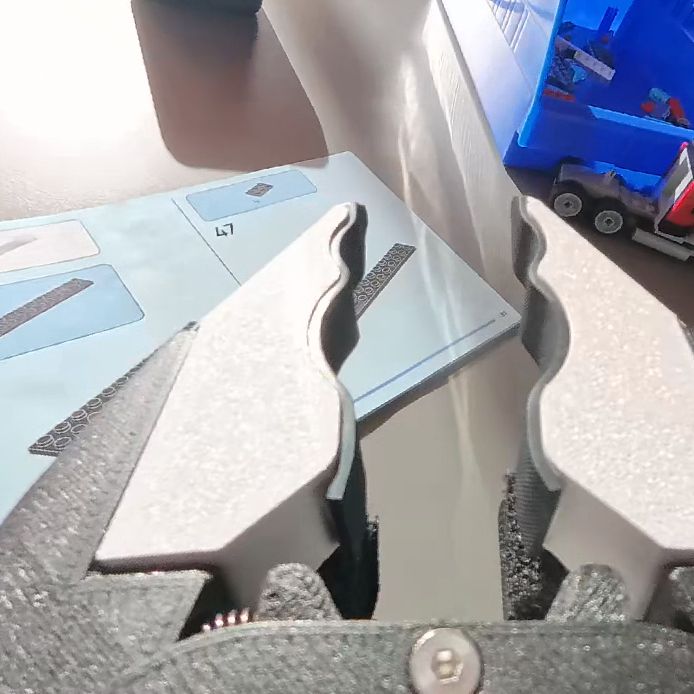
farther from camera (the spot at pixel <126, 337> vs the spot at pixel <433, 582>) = the spot at pixel <126, 337>
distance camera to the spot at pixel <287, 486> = 75 mm
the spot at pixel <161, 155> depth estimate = 265 mm
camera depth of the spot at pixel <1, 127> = 255 mm
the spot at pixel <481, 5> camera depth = 354 mm
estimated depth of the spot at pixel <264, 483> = 75 mm
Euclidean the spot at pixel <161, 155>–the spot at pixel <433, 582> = 204 mm
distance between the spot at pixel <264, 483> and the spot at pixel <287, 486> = 3 mm
